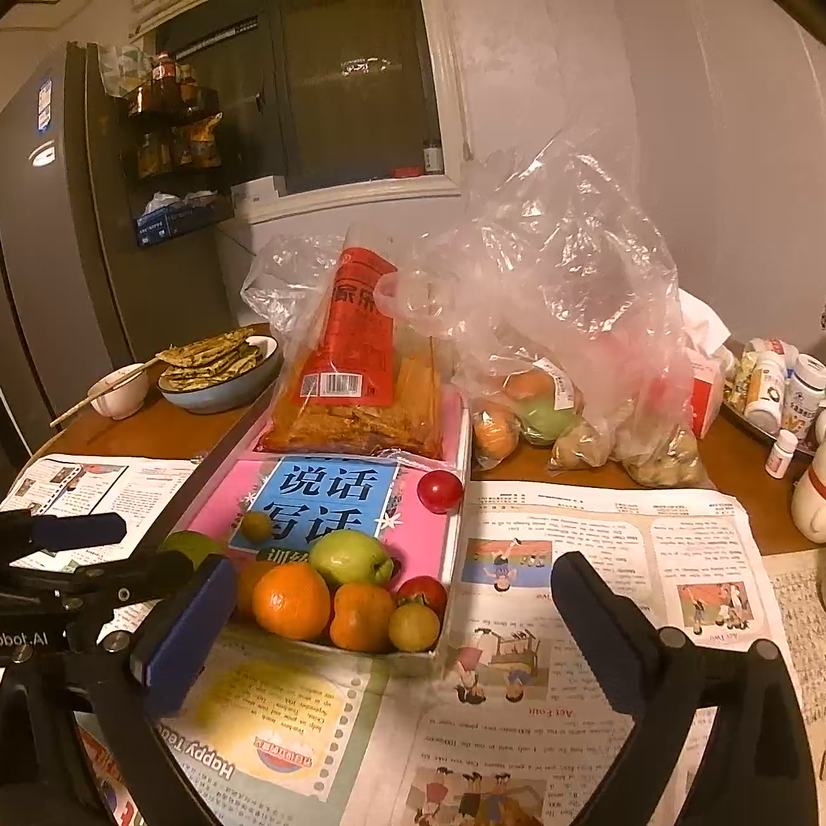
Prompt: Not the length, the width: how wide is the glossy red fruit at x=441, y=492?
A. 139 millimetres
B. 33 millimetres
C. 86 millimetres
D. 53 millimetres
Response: B.

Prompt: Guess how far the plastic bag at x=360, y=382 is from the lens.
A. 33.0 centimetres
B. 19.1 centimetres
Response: A.

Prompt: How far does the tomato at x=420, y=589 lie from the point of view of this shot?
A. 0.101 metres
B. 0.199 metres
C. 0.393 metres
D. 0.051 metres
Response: B.

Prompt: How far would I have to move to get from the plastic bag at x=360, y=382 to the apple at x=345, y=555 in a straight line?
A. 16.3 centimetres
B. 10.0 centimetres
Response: A.

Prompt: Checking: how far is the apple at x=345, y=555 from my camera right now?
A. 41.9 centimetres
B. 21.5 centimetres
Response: B.

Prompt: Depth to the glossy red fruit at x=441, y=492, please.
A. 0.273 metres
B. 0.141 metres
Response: A.

